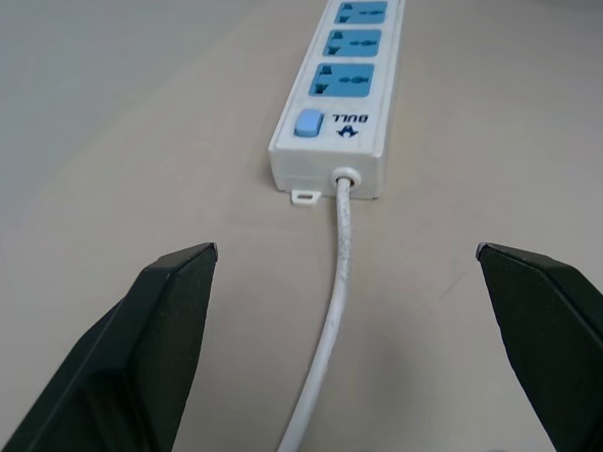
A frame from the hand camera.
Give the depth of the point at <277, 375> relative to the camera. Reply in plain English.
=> In this image, the depth of the point at <277, 375> is roughly 15.7 cm.
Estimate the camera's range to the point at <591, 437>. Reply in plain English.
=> Relative to the camera, the point at <591, 437> sits at a depth of 6.4 cm.
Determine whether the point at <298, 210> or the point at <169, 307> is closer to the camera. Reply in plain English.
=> Of the two, the point at <298, 210> and the point at <169, 307>, the one nearest the camera is the point at <169, 307>.
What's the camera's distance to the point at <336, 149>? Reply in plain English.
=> The point at <336, 149> sits 18.5 cm from the camera.
